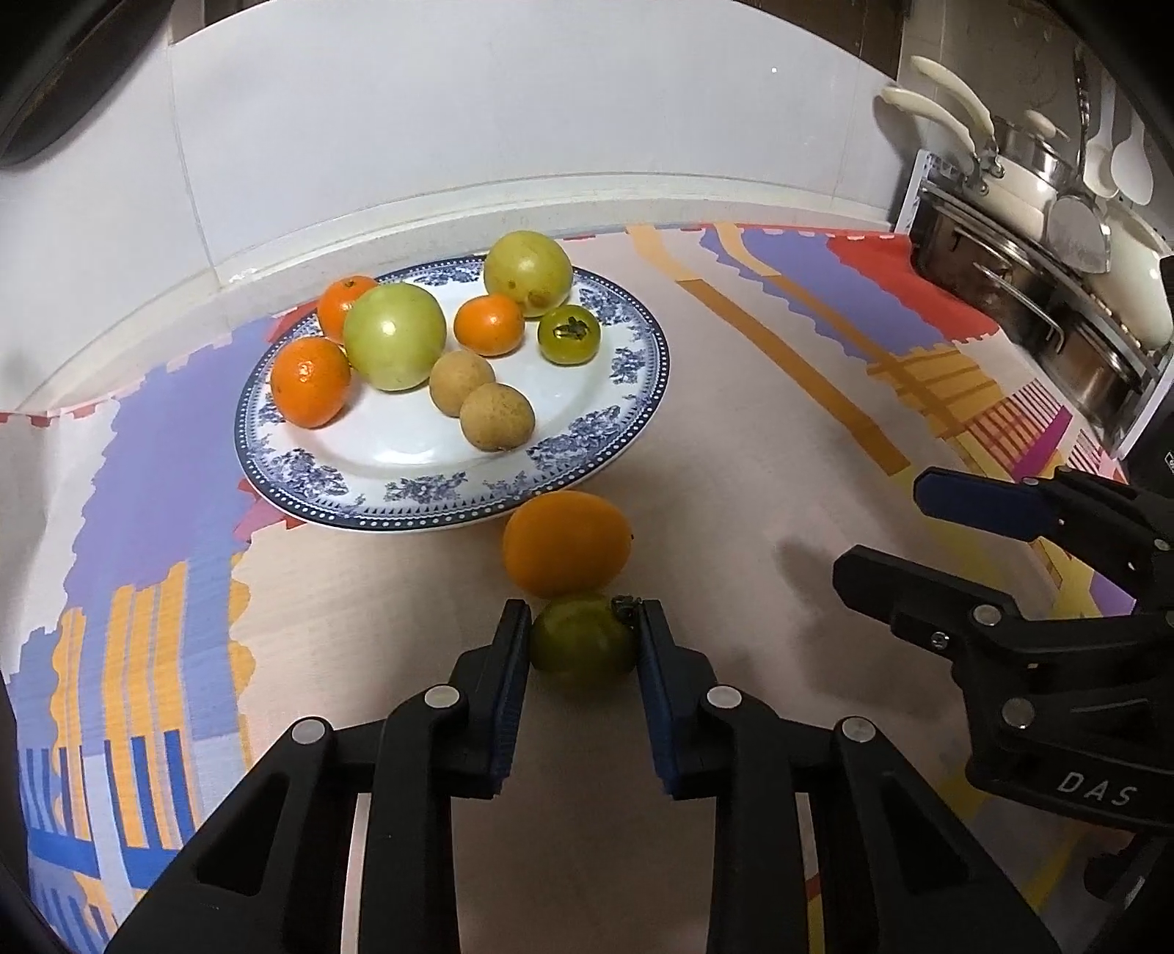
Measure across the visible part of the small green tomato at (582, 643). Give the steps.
Physical size ≈ 2.3 cm
Edges: (574, 595), (589, 686)
Apparent size = √((589 - 574)² + (686 - 595)²) = 92 px
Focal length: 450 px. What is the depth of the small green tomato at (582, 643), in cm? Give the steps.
Distance = focal length × physical size / apparent size = 450 × 2.3 / 92 = 11.2 cm
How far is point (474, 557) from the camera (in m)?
0.15
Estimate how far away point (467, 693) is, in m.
0.08
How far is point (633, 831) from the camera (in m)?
0.10
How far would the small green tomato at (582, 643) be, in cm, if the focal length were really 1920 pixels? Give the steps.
Distance = focal length × physical size / apparent size = 1920 × 2.3 / 92 = 48.0 cm
